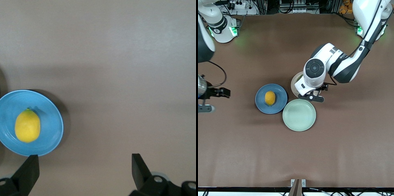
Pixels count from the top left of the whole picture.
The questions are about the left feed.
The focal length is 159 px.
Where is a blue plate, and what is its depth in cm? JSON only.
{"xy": [48, 116], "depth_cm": 43.3}
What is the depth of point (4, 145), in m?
0.479
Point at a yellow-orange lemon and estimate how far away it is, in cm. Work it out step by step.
Pixel: (27, 126)
Edges: (27, 108), (27, 142)
Apparent size = 142 − 108 = 34 px
Actual size ≈ 8.8 cm
Distance = focal length × actual size ÷ apparent size = 159 × 8.8 ÷ 34 = 41.2 cm
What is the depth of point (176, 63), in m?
0.393
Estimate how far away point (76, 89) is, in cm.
42.3
